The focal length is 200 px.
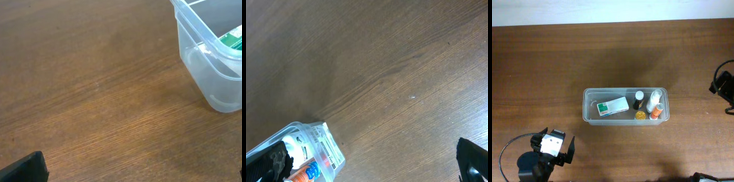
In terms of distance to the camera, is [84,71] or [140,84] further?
[84,71]

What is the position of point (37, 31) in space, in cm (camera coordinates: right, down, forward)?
(-15.5, -11.2, 40.1)

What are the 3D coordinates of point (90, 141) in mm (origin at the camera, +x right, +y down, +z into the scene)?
(-33, 57, 234)

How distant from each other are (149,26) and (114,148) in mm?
207

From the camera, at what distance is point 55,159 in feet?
0.760

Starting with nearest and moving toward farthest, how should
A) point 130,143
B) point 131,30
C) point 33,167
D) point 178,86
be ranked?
point 33,167 → point 130,143 → point 178,86 → point 131,30

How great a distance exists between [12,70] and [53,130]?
0.151 m

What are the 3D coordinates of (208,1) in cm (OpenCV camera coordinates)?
(10.4, -10.6, 22.9)

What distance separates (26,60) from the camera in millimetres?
353

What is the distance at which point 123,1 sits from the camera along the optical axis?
1.306 ft

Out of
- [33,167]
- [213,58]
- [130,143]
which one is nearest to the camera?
[33,167]

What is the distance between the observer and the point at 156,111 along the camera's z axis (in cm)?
23.6

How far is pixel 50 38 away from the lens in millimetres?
375

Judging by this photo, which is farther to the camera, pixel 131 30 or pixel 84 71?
pixel 131 30

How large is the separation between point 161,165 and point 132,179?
3.1 cm

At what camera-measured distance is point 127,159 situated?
0.211 m

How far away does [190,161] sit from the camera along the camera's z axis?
193 millimetres

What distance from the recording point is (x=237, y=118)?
0.674ft

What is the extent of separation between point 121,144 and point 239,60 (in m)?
0.144

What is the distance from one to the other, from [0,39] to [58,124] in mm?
257

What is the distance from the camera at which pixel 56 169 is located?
225 mm

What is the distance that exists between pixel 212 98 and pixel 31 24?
0.369 metres
